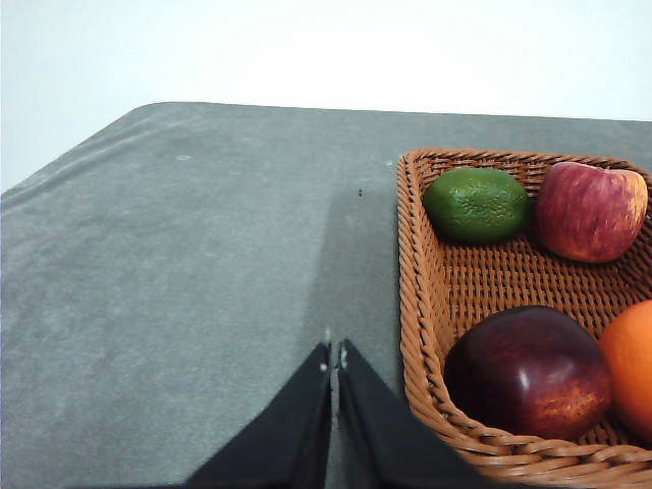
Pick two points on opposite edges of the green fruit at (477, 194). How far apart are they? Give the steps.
Actual size ≈ 5.9 cm
Opposite edges: (477, 167), (477, 245)
Size in pixels = 245 − 167 = 78 px
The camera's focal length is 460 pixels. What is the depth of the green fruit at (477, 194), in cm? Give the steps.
Depth = focal length × actual size ÷ size in pixels = 460 × 5.9 ÷ 78 = 34.8 cm
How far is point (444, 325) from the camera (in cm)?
27.7
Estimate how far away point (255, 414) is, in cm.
24.8
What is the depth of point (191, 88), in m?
0.724
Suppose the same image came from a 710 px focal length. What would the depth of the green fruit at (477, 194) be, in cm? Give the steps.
Depth = focal length × actual size ÷ size in pixels = 710 × 5.9 ÷ 78 = 53.7 cm
